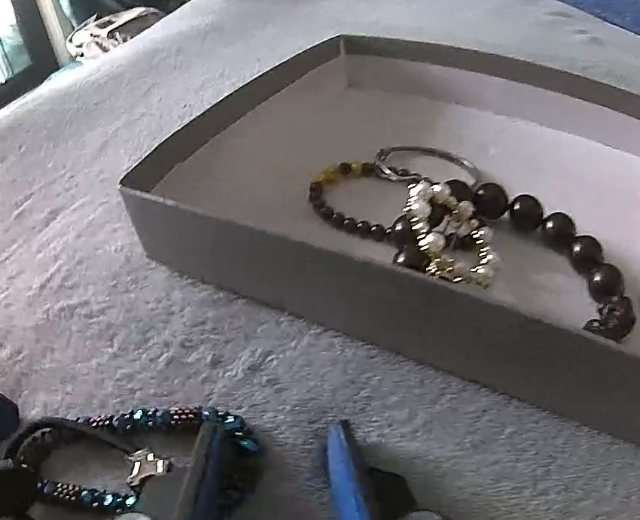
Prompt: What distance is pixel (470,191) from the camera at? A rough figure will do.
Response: Approx. 17 centimeters

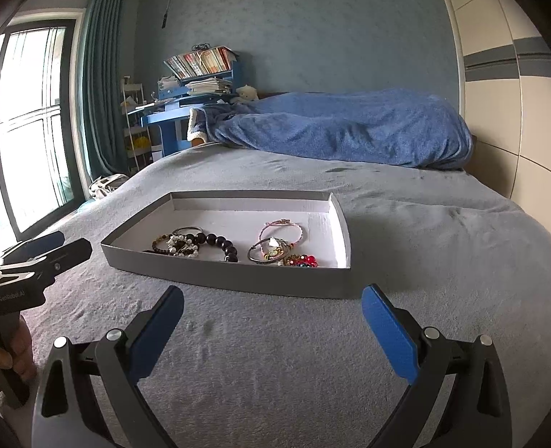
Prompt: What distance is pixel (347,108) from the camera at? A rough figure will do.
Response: Approx. 98 centimeters

